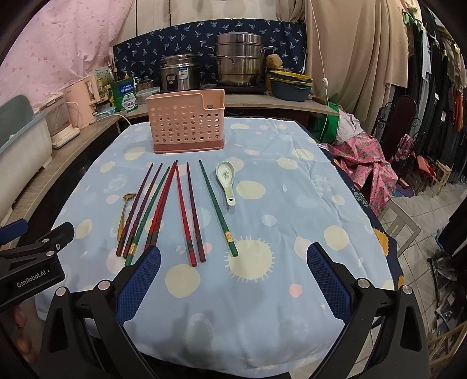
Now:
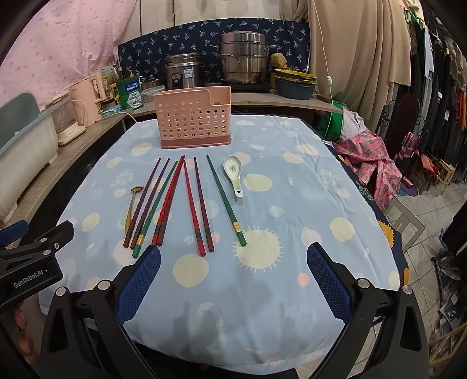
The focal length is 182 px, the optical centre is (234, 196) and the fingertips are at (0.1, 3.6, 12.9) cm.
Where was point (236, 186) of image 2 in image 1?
[228, 194]
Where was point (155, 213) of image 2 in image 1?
[147, 222]
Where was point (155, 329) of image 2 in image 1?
[150, 336]
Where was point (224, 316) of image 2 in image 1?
[216, 326]
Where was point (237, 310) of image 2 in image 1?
[230, 319]
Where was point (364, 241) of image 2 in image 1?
[358, 250]
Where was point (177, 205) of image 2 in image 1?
[169, 213]
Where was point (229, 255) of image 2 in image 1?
[221, 265]
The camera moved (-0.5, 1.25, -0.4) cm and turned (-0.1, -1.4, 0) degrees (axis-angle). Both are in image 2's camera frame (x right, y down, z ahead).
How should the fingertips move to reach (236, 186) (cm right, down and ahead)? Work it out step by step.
In image 1: (228, 194)
Lens distortion: small
With the camera's turn undone = (228, 194) rotated by (0.1, 1.4, 0) degrees = (232, 194)
Parallax in y = 194 − 186 = 8 px, too small to triangulate
Estimated depth ≈ 30.9 cm
Right of the camera = (x − centre x) × depth / focal length = (236 − 234) × 30.9 / 182 = 0.3 cm
Down from the camera = (y − centre y) × depth / focal length = (186 − 196) × 30.9 / 182 = -1.7 cm
From the fingertips = (right, down, depth) − fingertips = (0.3, -1.7, 30.9) − (0.1, 3.6, 12.9) = (0.2, -5.3, 18.0) cm
Would closing now pinch that exact spot? no
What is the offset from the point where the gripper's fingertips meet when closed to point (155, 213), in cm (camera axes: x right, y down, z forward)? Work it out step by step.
In image 1: (147, 222)
Lens distortion: small
With the camera's turn undone = (147, 222) rotated by (0.1, 1.4, 0) degrees = (152, 221)
Parallax in y = 221 − 213 = 8 px, too small to triangulate
Estimated depth ≈ 28.0 cm
Right of the camera ≈ -13.2 cm
Down from the camera ≈ 3.0 cm
From the fingertips = (right, down, depth) − fingertips = (-13.2, 3.0, 28.0) − (0.1, 3.6, 12.9) = (-13.3, -0.6, 15.1) cm
Would closing now pinch that exact spot? no
